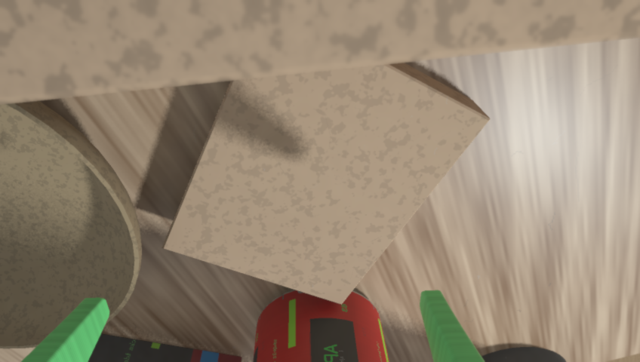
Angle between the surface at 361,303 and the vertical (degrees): 0
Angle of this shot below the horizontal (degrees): 56
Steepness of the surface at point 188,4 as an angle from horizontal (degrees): 0
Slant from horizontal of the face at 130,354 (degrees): 90
